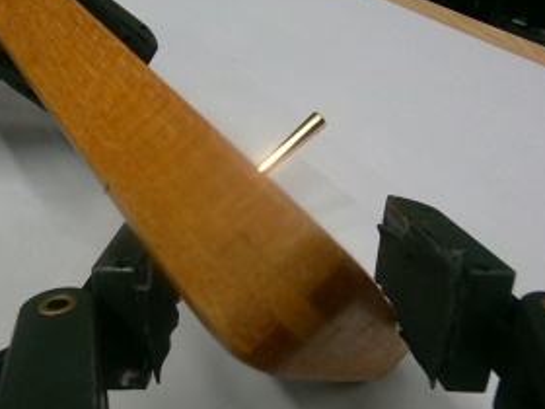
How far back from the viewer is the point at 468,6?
1.605 metres

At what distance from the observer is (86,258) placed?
17.5cm

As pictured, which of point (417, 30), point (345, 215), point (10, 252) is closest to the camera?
point (10, 252)

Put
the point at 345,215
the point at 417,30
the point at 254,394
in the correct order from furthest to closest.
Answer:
the point at 417,30 > the point at 345,215 > the point at 254,394

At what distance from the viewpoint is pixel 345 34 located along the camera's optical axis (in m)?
0.351

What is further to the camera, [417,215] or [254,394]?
[254,394]

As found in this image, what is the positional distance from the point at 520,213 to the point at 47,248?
0.741ft

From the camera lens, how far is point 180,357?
0.150 metres

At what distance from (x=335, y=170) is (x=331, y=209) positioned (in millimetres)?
29

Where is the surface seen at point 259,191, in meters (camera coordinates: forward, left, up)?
(0.070, 0.002, 0.002)

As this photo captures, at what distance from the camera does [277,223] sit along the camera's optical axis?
68mm

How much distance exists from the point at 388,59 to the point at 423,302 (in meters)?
0.280

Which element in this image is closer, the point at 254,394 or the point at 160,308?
the point at 160,308

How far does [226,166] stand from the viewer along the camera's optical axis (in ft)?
0.236

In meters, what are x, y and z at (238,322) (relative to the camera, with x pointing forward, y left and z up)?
(0.061, 0.005, -0.017)

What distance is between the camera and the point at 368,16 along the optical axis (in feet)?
1.247

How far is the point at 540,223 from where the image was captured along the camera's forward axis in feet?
0.714

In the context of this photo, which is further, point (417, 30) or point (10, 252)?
point (417, 30)

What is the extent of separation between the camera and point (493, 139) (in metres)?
0.263

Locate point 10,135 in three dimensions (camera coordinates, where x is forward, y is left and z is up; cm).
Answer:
(22.5, 14.7, 3.9)

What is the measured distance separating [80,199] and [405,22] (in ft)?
1.031

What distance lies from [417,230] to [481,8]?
1821 millimetres

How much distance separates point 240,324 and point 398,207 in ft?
0.158
